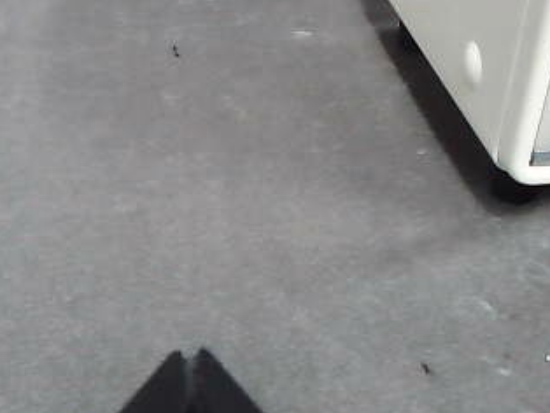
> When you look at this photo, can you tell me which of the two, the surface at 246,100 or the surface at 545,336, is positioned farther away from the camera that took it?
surface at 246,100
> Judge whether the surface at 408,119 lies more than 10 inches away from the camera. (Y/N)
Y
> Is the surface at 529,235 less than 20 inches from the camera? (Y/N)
Y
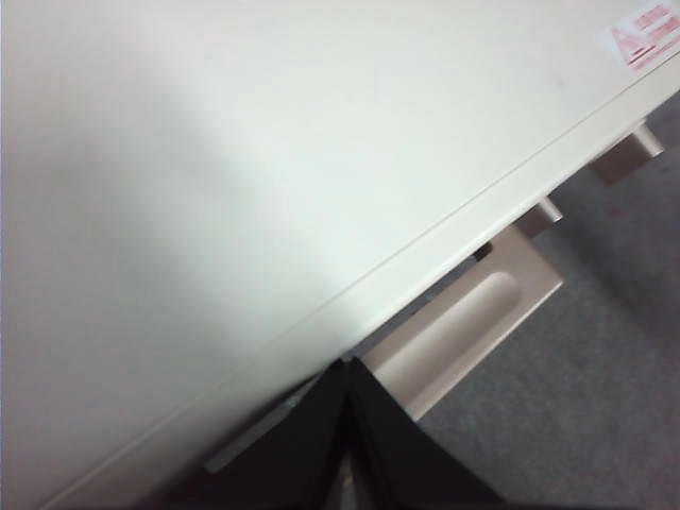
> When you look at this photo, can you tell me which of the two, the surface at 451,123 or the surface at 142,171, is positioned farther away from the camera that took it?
surface at 451,123
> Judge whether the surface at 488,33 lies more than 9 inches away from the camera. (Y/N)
N
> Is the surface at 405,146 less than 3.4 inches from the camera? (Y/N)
N
